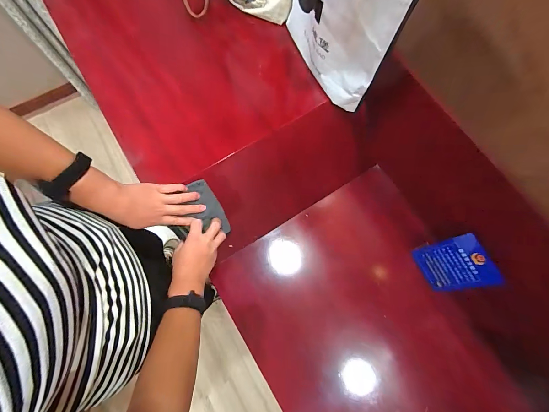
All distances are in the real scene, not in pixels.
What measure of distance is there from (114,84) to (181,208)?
0.944m

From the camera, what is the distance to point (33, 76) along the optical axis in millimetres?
1171

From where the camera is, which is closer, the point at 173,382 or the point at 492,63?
the point at 173,382

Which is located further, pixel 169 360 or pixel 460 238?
pixel 460 238

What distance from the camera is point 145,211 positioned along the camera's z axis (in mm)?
450

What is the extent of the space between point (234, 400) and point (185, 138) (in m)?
1.135

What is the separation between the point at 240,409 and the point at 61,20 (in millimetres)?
1614

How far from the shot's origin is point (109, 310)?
328 millimetres

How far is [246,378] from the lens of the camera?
42.52 inches

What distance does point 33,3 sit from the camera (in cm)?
86.7

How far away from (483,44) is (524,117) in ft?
0.717

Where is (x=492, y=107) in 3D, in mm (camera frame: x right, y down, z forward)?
(592, -269, 716)

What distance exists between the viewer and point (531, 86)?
25.13 inches

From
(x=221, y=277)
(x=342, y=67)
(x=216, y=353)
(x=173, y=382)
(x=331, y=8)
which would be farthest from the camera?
(x=216, y=353)

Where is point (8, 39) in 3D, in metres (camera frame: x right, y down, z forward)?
(-1.082, -0.677, 1.056)

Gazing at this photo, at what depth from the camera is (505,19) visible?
0.581 m

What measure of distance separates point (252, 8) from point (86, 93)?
1.080 meters

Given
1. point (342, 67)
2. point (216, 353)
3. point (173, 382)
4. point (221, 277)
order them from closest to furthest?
1. point (173, 382)
2. point (342, 67)
3. point (221, 277)
4. point (216, 353)

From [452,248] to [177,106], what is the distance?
3.783ft

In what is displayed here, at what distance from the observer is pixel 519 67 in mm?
631

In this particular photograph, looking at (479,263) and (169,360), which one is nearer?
(169,360)

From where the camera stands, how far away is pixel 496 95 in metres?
0.696

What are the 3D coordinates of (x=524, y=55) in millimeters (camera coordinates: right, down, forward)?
(579, -348, 608)
